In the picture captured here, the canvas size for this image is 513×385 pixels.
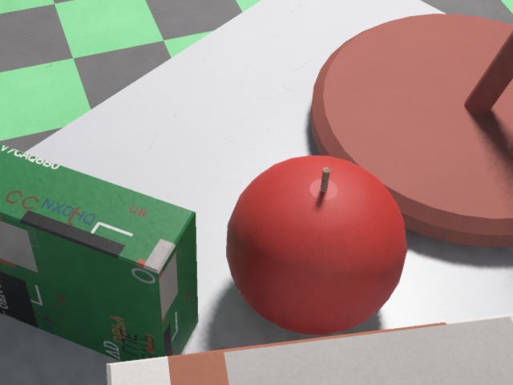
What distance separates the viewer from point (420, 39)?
0.437 metres

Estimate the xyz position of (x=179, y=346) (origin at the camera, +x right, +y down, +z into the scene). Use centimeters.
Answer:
(-2.9, 5.9, 32.7)

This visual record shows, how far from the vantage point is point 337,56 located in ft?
1.396

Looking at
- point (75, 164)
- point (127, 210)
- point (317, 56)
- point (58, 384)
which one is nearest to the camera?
point (127, 210)

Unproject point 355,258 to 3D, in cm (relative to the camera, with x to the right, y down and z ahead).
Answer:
(3.4, 2.3, 29.8)

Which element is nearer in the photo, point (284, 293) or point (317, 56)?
point (284, 293)

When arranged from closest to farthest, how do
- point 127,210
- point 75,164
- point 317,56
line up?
1. point 127,210
2. point 75,164
3. point 317,56

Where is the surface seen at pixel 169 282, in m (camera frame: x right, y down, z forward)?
(-0.029, 0.030, 0.288)

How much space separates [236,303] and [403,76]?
0.146 m

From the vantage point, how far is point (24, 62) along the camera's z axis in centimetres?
44.2

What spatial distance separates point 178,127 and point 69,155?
0.175 feet

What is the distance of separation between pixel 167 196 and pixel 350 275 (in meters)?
0.116

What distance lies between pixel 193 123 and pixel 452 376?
277 mm

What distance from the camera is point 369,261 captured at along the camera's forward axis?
0.300 metres

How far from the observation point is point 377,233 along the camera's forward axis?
30.3 cm

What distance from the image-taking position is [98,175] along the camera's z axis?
1.285 feet

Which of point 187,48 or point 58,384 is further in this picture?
point 187,48

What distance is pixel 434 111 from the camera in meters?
0.402

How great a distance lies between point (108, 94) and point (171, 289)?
0.542ft

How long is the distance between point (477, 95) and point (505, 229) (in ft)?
0.228

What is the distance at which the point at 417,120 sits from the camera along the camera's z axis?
39.7 cm

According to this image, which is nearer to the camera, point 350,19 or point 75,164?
point 75,164

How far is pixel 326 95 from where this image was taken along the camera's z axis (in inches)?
15.99
